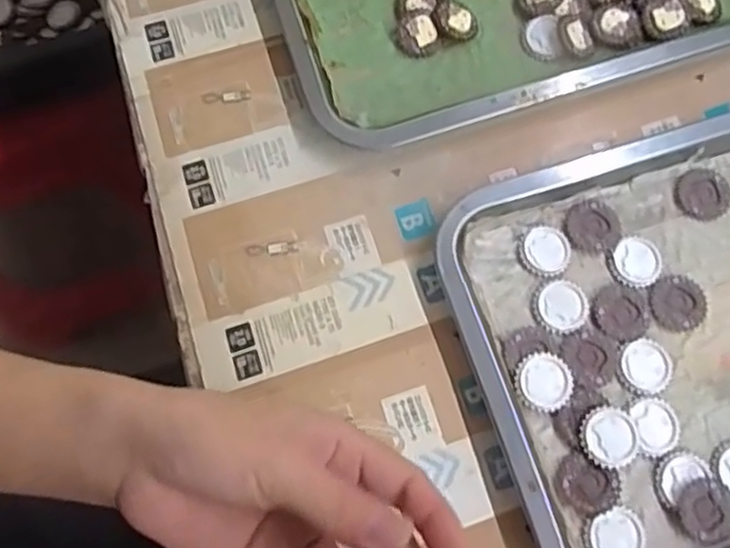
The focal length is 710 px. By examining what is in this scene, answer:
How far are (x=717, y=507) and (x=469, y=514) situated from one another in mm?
115

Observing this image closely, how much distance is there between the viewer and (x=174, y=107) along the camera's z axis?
403mm

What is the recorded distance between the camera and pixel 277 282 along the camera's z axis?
377 millimetres

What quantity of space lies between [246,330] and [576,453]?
0.569ft

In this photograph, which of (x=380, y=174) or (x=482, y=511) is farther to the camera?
(x=380, y=174)

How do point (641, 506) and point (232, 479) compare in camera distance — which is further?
point (641, 506)

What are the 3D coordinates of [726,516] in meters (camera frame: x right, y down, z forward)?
(0.169, 0.112, 0.337)

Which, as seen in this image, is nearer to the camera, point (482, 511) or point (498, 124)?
point (482, 511)

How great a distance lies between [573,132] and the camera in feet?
1.295

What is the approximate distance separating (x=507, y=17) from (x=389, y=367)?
220 millimetres

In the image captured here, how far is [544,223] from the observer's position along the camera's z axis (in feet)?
1.236

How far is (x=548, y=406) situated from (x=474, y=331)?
5.0 centimetres

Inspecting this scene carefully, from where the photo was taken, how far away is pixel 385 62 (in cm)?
40.7

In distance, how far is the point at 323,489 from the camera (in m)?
0.252

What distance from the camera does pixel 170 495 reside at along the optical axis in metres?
0.269

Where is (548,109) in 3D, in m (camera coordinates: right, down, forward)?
(0.106, -0.095, 0.398)

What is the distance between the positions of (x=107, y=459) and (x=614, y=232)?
26.4cm

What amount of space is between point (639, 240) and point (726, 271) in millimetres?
49

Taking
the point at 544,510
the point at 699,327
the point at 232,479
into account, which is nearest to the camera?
the point at 232,479

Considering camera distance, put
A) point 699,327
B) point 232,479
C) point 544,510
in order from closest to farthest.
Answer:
1. point 232,479
2. point 544,510
3. point 699,327

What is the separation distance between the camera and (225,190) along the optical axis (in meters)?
0.388

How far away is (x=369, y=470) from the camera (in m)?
0.276

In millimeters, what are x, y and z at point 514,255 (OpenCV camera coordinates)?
(79, -11, 373)
